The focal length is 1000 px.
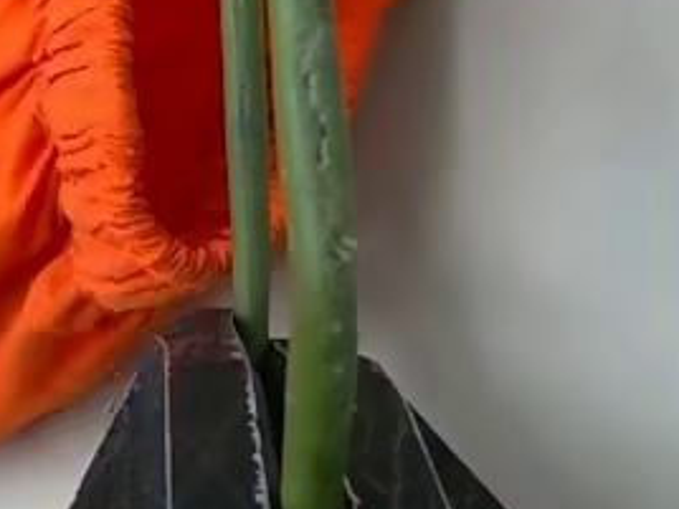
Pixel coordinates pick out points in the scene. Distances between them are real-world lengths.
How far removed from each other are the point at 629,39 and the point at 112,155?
0.055m

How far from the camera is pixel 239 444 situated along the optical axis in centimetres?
6.8

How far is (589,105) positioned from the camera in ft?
0.360

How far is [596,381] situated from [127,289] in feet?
0.158

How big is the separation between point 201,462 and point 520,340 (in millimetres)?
51

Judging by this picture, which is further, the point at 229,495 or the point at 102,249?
the point at 102,249

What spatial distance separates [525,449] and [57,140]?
5.8cm

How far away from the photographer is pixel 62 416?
120 mm

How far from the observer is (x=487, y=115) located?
0.112 m

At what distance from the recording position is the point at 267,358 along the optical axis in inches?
3.27

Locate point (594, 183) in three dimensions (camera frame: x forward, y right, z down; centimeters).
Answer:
(10.9, 2.6, -0.7)

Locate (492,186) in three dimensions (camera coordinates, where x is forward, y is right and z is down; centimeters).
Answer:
(11.1, 1.6, -0.7)

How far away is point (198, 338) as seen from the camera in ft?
0.259

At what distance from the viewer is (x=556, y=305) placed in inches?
4.26

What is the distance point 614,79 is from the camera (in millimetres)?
109

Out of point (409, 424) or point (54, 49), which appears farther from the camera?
point (54, 49)

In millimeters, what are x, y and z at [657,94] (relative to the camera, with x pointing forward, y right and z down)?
(108, 32, -16)

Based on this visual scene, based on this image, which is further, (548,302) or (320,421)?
(548,302)

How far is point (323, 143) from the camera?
60 mm

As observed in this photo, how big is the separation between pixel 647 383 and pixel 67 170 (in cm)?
6.2
